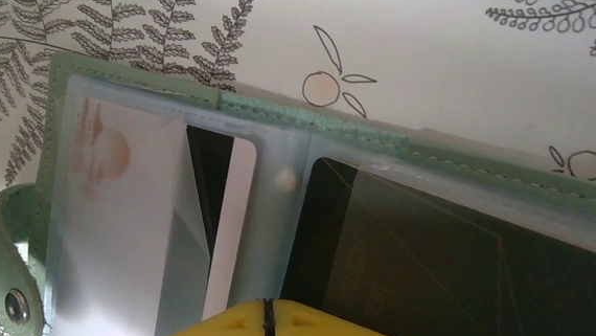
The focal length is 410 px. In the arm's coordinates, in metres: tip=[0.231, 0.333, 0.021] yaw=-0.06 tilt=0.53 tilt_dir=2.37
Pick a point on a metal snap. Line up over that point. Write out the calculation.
Metal snap: at (16, 303)
Going straight down, the gripper lands at: (284, 303)
Gap right in the image ~ -0.067 m
Gap up in the image ~ -0.003 m
Image right, in the arm's axes = (cos(yaw), sin(yaw)) = (cos(-0.06), sin(-0.06)) = (0.998, -0.060)
Image up, in the arm's axes = (-sin(yaw), cos(yaw)) = (0.060, 0.998)
Move = gap right * image right + gap up * image up = -0.067 * (0.998, -0.060) + (-0.003) * (0.060, 0.998) = (-0.067, 0.001) m
New position = tip + move = (0.231, 0.333) + (-0.067, 0.001) = (0.164, 0.334) m
Length of the move = sqrt((-0.067)**2 + 0.001**2) = 0.067 m
Lined up already (within 0.02 m)? 0.067 >= 0.02, so no
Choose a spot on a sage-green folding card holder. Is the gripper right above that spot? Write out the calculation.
Sage-green folding card holder: at (21, 208)
Going straight down, the gripper lands at: (284, 303)
Gap right in the image ~ -0.083 m
Gap up in the image ~ 0.019 m
Image right, in the arm's axes = (cos(yaw), sin(yaw)) = (cos(-0.06), sin(-0.06)) = (0.998, -0.060)
Image up, in the arm's axes = (-sin(yaw), cos(yaw)) = (0.060, 0.998)
Move = gap right * image right + gap up * image up = -0.083 * (0.998, -0.060) + 0.019 * (0.060, 0.998) = (-0.082, 0.024) m
New position = tip + move = (0.231, 0.333) + (-0.082, 0.024) = (0.149, 0.357) m
Length of the move = sqrt((-0.082)**2 + 0.024**2) = 0.085 m
Lined up (within 0.02 m)? 0.085 >= 0.02, so no
